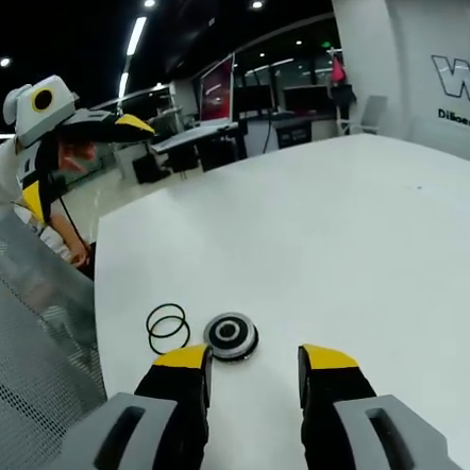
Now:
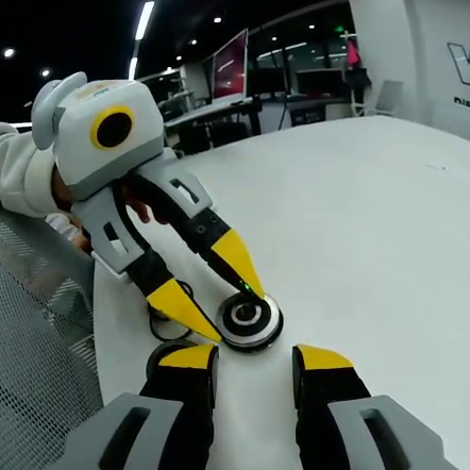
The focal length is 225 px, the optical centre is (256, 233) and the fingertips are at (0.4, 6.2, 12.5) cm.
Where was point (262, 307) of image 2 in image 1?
[240, 326]
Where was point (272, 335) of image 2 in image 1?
[249, 348]
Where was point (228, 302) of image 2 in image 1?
[213, 321]
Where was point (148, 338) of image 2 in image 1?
[147, 351]
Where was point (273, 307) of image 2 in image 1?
[250, 326]
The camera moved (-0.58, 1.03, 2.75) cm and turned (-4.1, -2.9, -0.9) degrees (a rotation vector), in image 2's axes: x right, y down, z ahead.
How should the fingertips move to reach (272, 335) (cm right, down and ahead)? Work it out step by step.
Same point in image 1: (249, 348)
Lens distortion: too large to triangulate
Depth by eye ≈ 12.4 cm
Right of the camera ≈ 0.9 cm
Down from the camera ≈ 6.0 cm
From the fingertips = (right, down, depth) - fingertips = (0.9, 6.0, 12.4) - (0.4, 6.2, 12.5) = (0.5, -0.2, -0.1) cm
Between the fingers? yes
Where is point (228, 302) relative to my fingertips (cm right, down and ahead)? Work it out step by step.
Same point in image 1: (213, 321)
Lens distortion: small
Corrected for the turn = (213, 321) rotated by (4.1, 2.9, 0.9) degrees = (224, 302)
Disparity in x = 224 - 228 = -4 px, too small to triangulate
Depth by eye ≈ 14.3 cm
Right of the camera ≈ -1.9 cm
Down from the camera ≈ 4.5 cm
From the fingertips = (right, down, depth) - fingertips = (-1.9, 4.5, 14.3) - (0.4, 6.2, 12.5) = (-2.3, -1.7, 1.8) cm
Between the fingers? no
